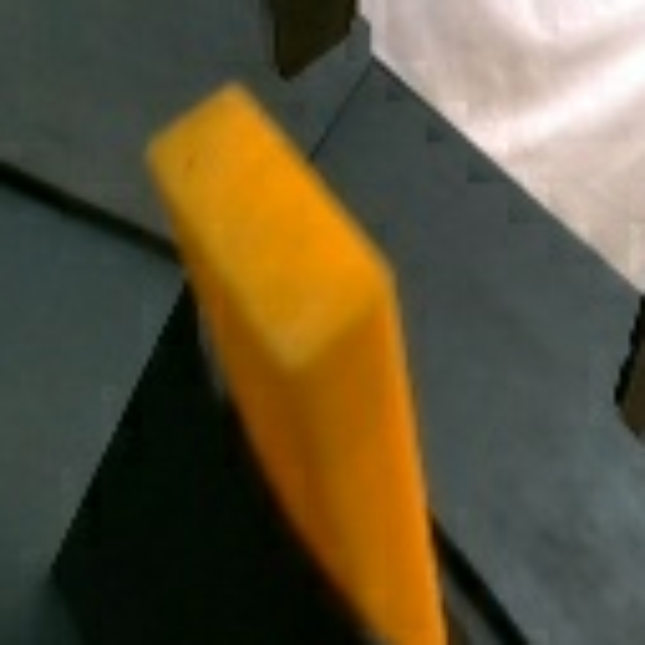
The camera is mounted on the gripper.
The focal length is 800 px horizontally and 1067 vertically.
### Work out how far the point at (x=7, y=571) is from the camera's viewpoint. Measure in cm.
Looks like 20.7 centimeters.

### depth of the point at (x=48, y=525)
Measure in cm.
Close to 23.0 centimeters.

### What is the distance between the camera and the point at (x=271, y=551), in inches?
The point at (x=271, y=551) sits about 6.9 inches away.

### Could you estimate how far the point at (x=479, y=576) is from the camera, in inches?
15.1 inches, roughly.

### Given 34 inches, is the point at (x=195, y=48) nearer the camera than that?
Yes

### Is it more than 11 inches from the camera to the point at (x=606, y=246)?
Yes

